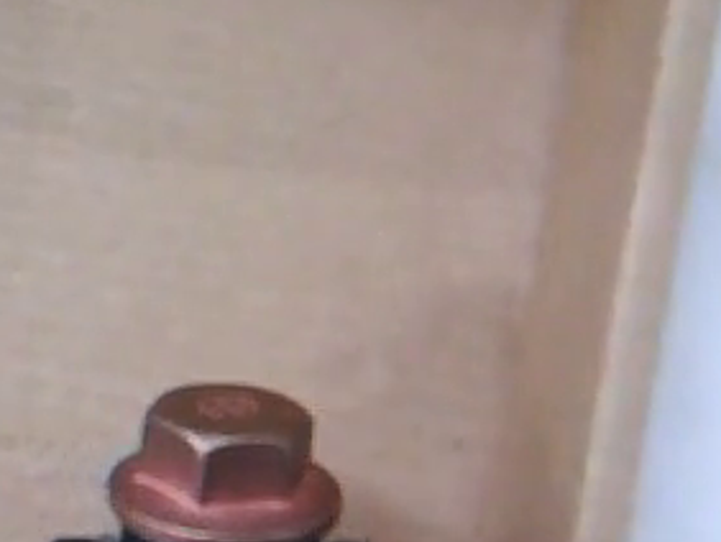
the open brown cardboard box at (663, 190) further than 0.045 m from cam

yes

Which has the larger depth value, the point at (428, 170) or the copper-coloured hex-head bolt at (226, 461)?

the point at (428, 170)

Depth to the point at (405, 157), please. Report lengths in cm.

14.5 cm

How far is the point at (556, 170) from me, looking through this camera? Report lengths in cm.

14.2 cm

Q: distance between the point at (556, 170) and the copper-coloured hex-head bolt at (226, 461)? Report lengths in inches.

2.5 in

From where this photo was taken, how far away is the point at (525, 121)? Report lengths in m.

0.144 m

